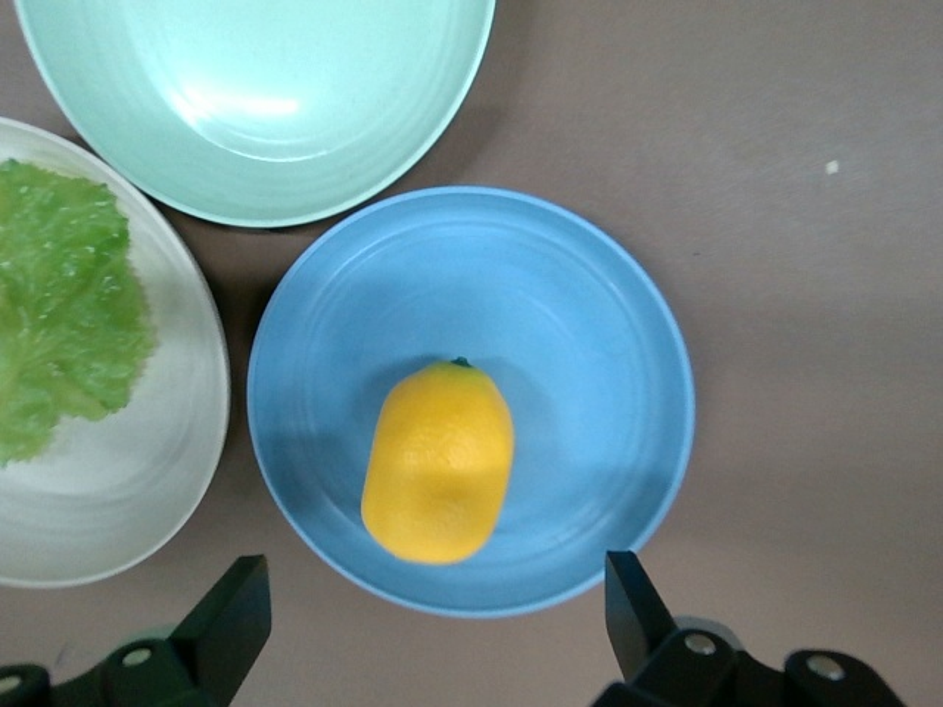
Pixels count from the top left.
Quick check: fingertips to the lemon at pixel x=444, y=438, along the approach axis, how far? Answer: 5.7cm
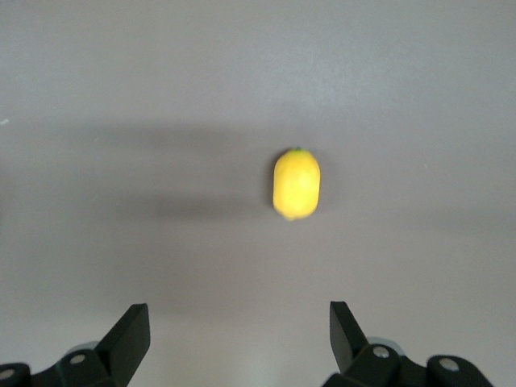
Quick check: fingertips to the lemon at pixel x=296, y=169, along the approach axis, how far? Answer: 20.8cm
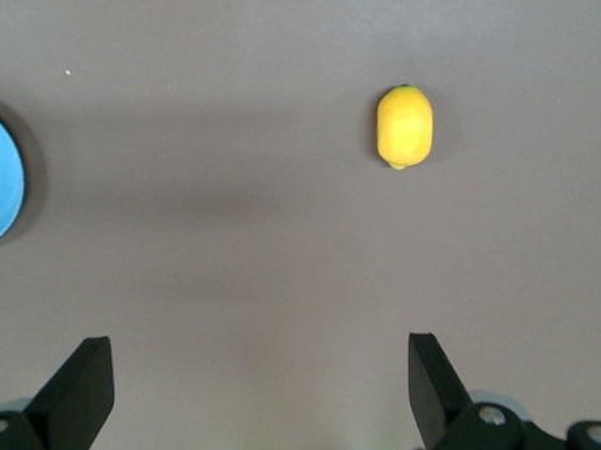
Quick check: fingertips to the lemon at pixel x=405, y=111, along the approach axis, how far? Answer: 36.5cm
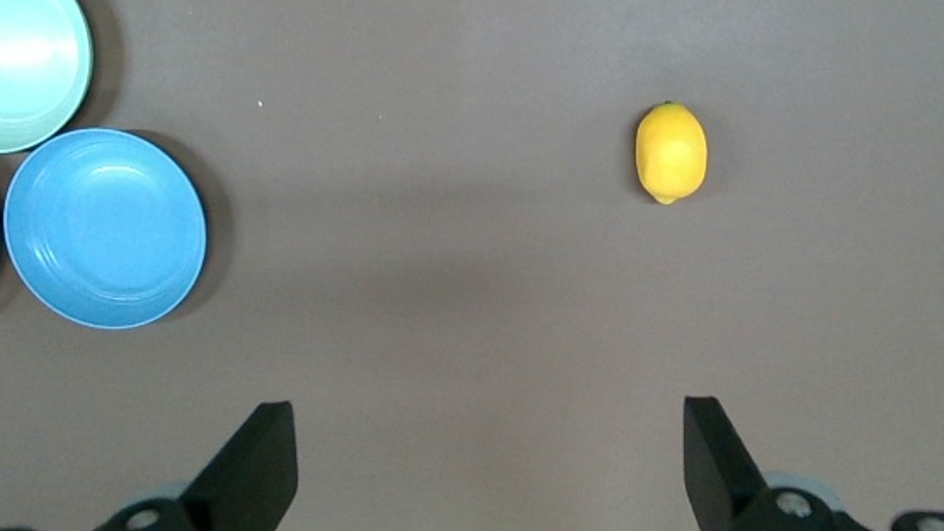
Quick check: fingertips to the lemon at pixel x=671, y=142, along the approach axis, how far? Answer: 40.9cm
